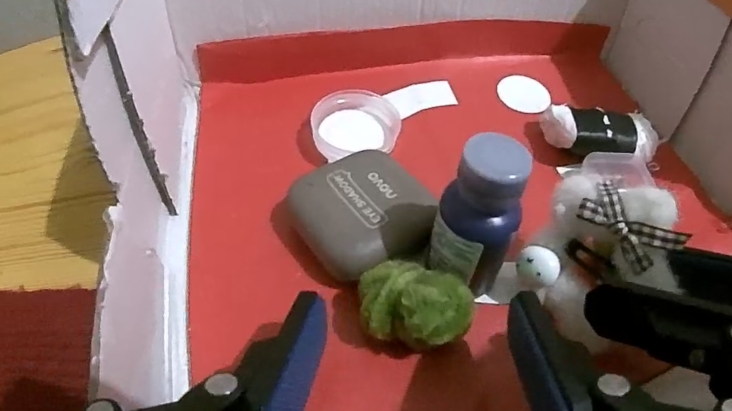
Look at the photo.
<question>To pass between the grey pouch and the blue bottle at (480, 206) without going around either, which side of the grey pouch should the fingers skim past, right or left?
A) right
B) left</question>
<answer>A</answer>
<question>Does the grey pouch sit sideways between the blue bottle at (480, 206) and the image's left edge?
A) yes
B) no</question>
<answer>A</answer>
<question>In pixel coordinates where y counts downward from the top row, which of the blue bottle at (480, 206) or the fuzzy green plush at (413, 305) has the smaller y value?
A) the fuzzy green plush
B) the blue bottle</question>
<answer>B</answer>
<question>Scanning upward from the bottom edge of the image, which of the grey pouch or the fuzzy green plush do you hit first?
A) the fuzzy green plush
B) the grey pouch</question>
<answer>A</answer>
